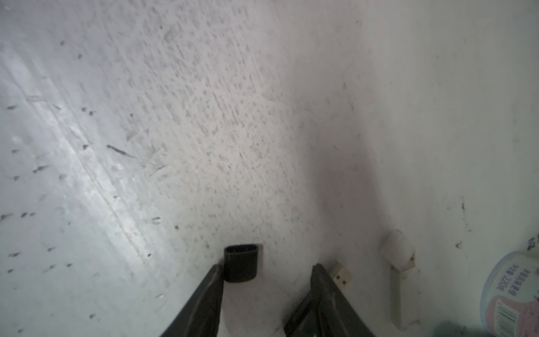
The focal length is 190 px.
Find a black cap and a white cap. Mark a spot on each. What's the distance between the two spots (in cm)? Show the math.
Black cap: pixel (241, 264), depth ≈ 9.4 cm
White cap: pixel (398, 245), depth ≈ 12.5 cm
Offset in the image plane ≈ 10.0 cm
Depth offset = 12.5 − 9.4 = 3.1 cm
Total distance = √(offset in the image plane² + depth offset²) = √(10.0² + 3.1²) = 10.5 cm
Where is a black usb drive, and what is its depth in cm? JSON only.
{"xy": [341, 275], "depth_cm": 11.5}
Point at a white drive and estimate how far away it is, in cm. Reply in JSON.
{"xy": [401, 298], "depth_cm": 12.7}
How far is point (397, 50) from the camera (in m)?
0.113
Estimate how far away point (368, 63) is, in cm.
10.9
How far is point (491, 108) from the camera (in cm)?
14.2
